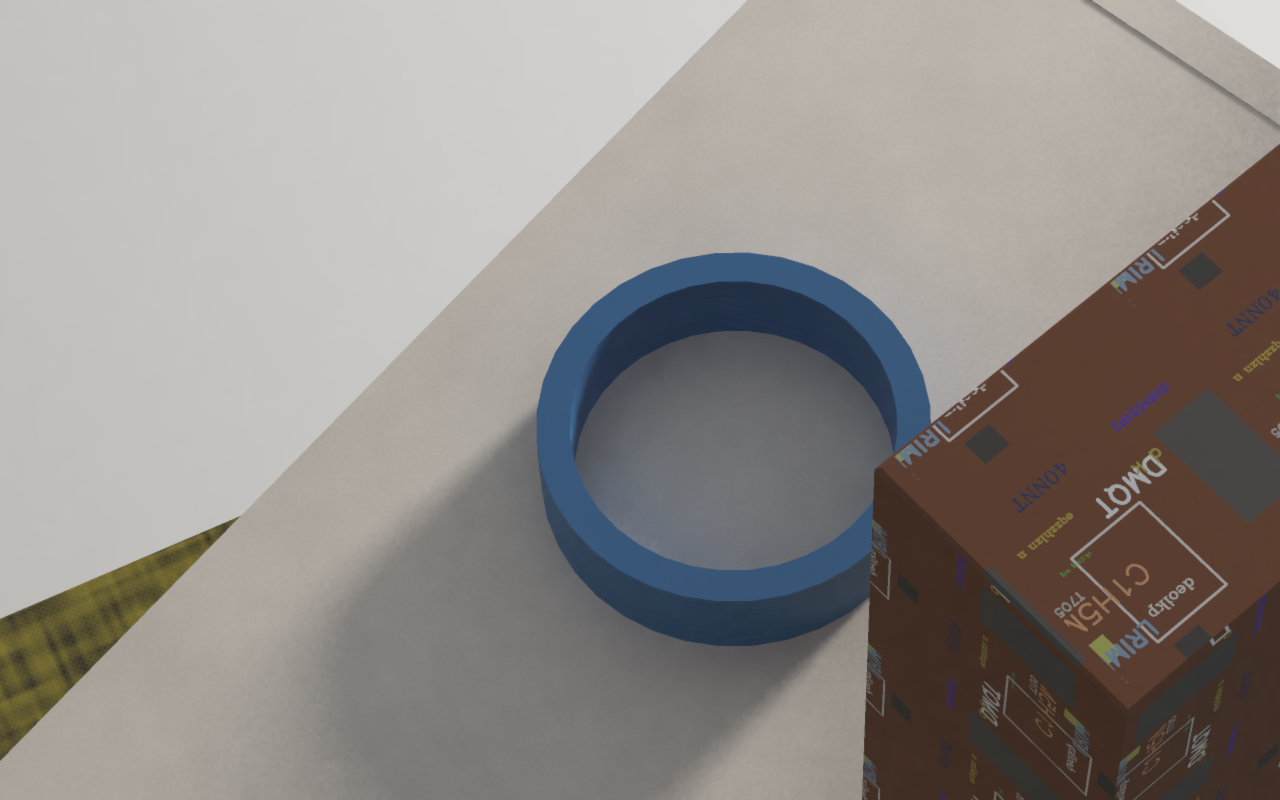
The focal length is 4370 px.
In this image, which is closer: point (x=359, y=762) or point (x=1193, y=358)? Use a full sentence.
Of point (x=1193, y=358) and point (x=359, y=762), the one nearer the lens is point (x=1193, y=358).
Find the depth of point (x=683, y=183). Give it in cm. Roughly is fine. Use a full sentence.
The scene depth at point (x=683, y=183) is 107 centimetres.
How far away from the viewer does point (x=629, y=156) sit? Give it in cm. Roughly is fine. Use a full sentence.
In this image, the depth of point (x=629, y=156) is roughly 108 centimetres.
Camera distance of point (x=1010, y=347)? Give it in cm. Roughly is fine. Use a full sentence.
Relative to the camera, point (x=1010, y=347) sits at a depth of 105 centimetres.
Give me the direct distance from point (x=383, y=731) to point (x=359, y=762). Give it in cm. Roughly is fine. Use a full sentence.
Going straight from point (x=383, y=731) to point (x=359, y=762) covers 1 centimetre.
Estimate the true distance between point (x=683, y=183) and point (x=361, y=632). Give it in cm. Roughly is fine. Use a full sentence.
The actual distance between point (x=683, y=183) and point (x=361, y=632) is close to 14 centimetres.
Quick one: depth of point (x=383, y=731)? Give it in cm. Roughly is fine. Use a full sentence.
Relative to the camera, point (x=383, y=731) sits at a depth of 100 centimetres.
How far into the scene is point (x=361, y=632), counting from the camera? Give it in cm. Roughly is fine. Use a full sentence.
The scene depth at point (x=361, y=632) is 102 centimetres.
